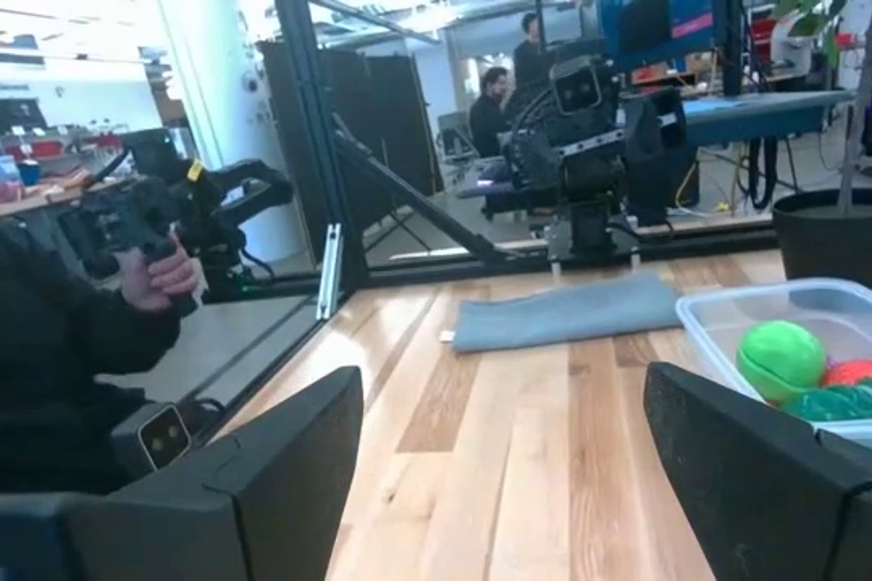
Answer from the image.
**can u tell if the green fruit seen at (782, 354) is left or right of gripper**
Should be right.

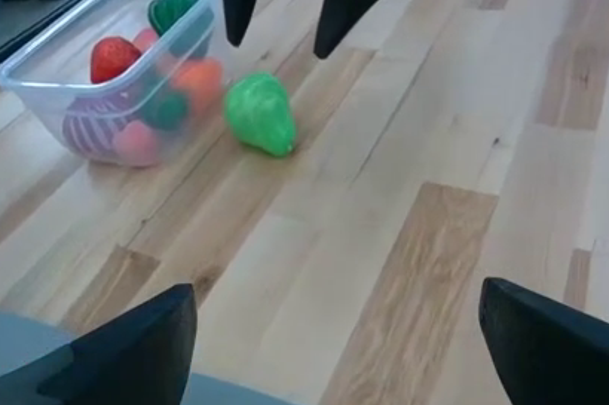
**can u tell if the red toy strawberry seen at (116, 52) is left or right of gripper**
Should be left.

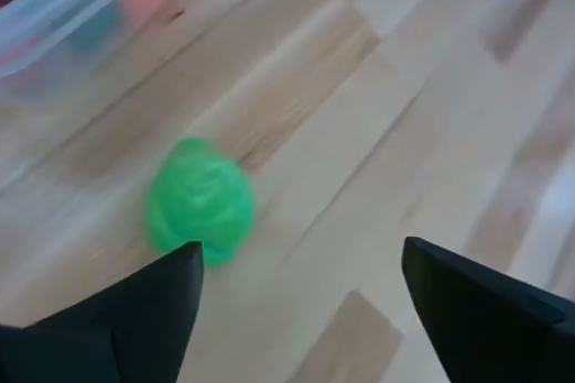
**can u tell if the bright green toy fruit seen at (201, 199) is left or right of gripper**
Should be left.

